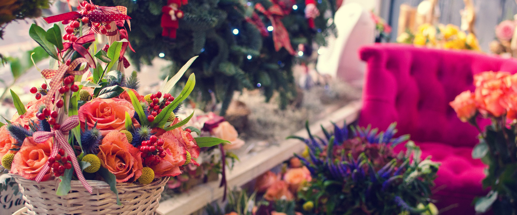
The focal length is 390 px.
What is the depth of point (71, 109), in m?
0.44
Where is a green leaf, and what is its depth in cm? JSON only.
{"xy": [174, 103], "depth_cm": 47.1}
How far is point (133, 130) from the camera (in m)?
0.47
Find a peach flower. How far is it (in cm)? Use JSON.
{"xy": [106, 114], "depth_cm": 45.5}
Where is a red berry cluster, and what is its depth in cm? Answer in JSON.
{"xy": [152, 150], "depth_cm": 44.3}
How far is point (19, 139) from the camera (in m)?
0.45
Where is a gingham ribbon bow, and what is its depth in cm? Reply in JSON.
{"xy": [60, 145], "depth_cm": 42.3}
